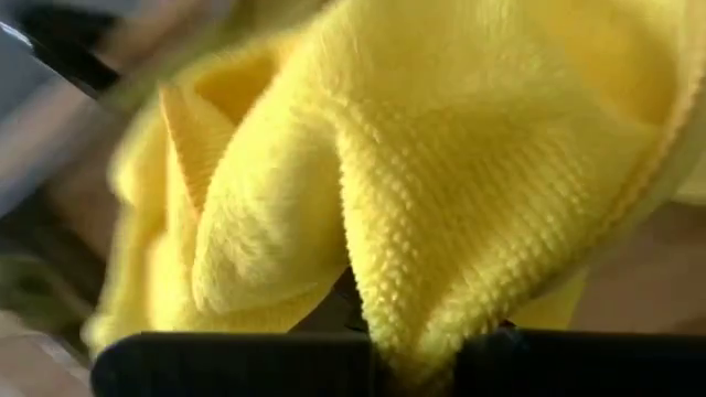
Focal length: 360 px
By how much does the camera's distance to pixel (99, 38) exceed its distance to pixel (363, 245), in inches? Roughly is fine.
4
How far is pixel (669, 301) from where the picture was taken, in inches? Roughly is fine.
10
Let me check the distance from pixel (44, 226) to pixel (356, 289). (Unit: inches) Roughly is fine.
11
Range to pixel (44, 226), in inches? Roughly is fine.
9
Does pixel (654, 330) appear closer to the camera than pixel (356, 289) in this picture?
no
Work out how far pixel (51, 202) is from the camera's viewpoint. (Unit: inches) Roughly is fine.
9
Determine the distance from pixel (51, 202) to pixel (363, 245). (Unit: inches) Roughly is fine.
10
